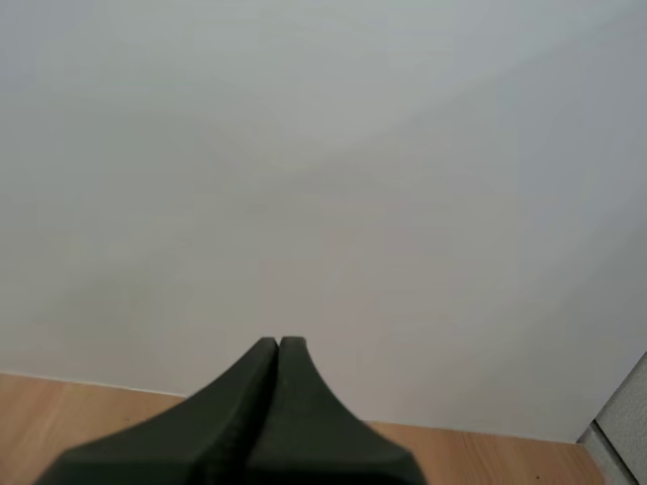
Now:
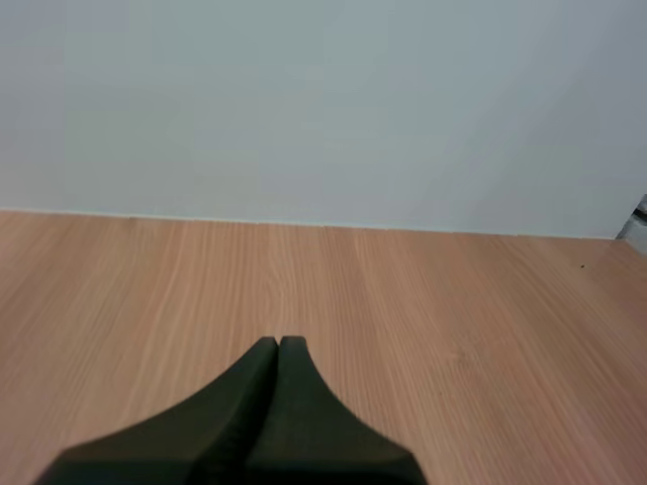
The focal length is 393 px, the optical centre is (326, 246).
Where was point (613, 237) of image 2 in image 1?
[573, 442]
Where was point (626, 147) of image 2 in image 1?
[576, 383]
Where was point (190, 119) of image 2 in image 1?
[233, 342]
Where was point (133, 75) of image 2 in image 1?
[198, 316]
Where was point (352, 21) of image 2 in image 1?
[357, 299]
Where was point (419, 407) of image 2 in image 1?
out of view
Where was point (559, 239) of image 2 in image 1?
[523, 441]
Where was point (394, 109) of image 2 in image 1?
[386, 348]
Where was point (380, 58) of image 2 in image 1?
[376, 319]
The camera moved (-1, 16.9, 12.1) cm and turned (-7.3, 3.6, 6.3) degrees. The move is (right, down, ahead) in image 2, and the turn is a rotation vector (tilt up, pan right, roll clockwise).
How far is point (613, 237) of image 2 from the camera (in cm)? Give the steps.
Match in image 1: (573, 442)
Lens distortion: small
With the camera's turn undone = (573, 442) rotated by (7.3, -3.6, -6.3) degrees = (545, 353)
Parallax in y = 353 - 237 = 116 px
Pixels from centre = 353 - 246 = 107 px
Depth = (focal length * move down - pixels from centre * move ahead) / parallax = (393 * 16.9 - 107 * 12.1) / 116 = (6641.7 - 1294.7) / 116 = 5347 / 116 = 46.1 cm
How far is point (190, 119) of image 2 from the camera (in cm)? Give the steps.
Match in image 1: (233, 342)
Lens distortion: small
With the camera's turn undone = (233, 342) rotated by (7.3, -3.6, -6.3) degrees = (217, 302)
Parallax in y = 302 - 119 = 183 px
Pixels from centre = 302 - 246 = 56 px
Depth = (focal length * move down - pixels from centre * move ahead) / parallax = (393 * 16.9 - 56 * 12.1) / 183 = (6641.7 - 677.6) / 183 = 5964.1 / 183 = 32.6 cm
